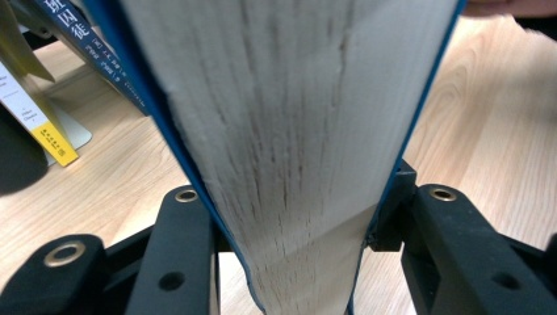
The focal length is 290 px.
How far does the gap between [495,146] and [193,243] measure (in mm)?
233

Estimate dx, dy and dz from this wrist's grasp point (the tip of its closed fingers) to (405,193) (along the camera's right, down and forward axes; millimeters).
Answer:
(26, 8, -31)

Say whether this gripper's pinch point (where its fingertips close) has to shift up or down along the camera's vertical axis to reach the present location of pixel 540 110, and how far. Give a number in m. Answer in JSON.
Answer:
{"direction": "up", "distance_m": 0.040}

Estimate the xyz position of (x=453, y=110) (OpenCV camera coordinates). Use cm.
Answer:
(14.8, -3.9, 23.9)

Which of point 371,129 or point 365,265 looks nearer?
point 371,129

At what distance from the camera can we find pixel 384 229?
0.09m

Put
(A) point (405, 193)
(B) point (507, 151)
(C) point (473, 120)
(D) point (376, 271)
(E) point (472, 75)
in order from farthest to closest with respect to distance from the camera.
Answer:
(E) point (472, 75) > (C) point (473, 120) > (B) point (507, 151) > (D) point (376, 271) > (A) point (405, 193)

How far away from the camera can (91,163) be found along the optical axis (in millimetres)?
230

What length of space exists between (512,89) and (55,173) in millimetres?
393

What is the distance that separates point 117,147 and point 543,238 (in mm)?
302

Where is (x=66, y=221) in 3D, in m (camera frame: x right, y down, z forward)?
(-0.145, 0.043, 0.193)

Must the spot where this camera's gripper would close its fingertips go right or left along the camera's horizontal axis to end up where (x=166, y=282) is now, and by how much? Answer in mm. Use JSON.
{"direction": "left", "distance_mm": 31}

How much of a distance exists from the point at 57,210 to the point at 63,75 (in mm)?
213

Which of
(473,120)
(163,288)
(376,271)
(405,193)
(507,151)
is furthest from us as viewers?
(473,120)

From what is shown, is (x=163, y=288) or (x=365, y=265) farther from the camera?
(x=365, y=265)

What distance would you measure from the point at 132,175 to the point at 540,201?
0.28 meters

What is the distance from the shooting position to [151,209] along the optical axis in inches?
7.63

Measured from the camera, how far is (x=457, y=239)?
0.199ft

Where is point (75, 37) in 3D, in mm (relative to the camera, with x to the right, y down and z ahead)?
(-143, -85, 199)

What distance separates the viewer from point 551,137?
21.0 cm

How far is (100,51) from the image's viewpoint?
0.21 metres

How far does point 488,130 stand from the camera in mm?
220

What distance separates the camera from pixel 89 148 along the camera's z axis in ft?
0.79

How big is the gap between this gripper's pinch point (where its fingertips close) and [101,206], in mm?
163

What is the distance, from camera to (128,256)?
6.8cm

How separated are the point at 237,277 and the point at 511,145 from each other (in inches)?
8.47

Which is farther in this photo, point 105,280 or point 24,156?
point 24,156
